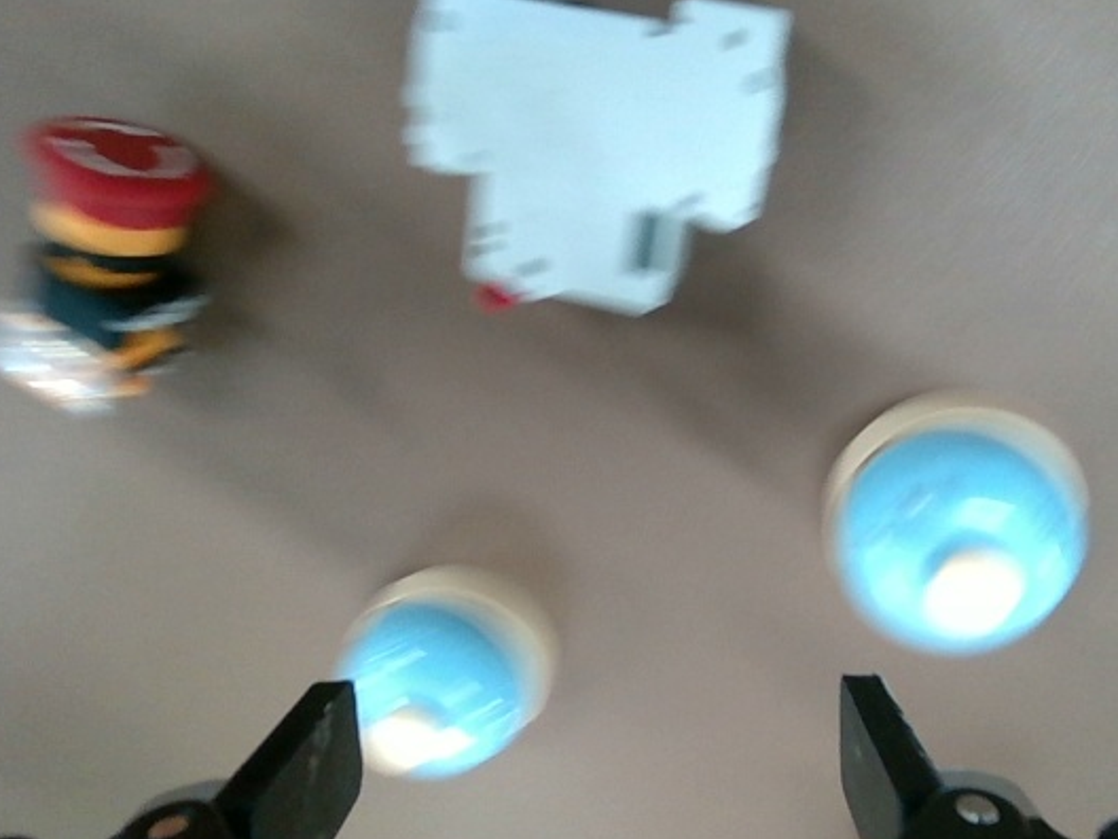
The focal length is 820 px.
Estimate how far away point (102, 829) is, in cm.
35.6
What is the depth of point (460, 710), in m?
0.243
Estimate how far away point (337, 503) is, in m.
0.267
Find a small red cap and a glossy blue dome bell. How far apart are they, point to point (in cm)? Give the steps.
Small red cap: pixel (128, 176), depth: about 20.5 cm
Glossy blue dome bell: pixel (956, 501), depth: about 19.4 cm
Gap in the image plane: about 22.0 cm
Depth gap = 20.5 - 19.4 = 1.1 cm
Straight-line distance = sqrt(gap in the image plane^2 + depth gap^2) = sqrt(22.0^2 + 1.1^2) = 22.0 cm
